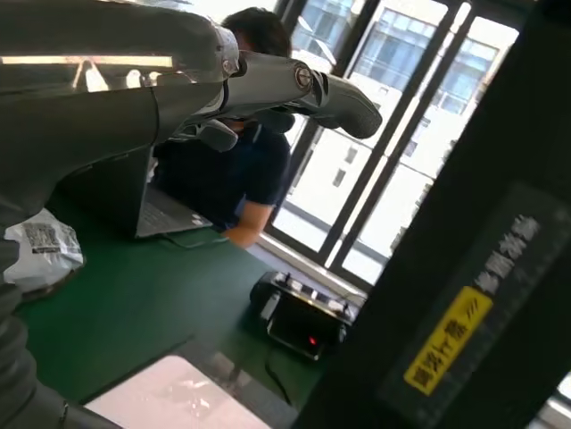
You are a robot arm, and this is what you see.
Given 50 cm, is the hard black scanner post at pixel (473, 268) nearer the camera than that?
yes
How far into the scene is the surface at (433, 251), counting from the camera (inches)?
12.1 in
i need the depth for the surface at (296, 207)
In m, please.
3.859 m
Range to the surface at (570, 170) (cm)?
26.9 cm
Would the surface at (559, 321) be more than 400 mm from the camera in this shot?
no
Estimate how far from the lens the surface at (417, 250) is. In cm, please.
31.2 cm
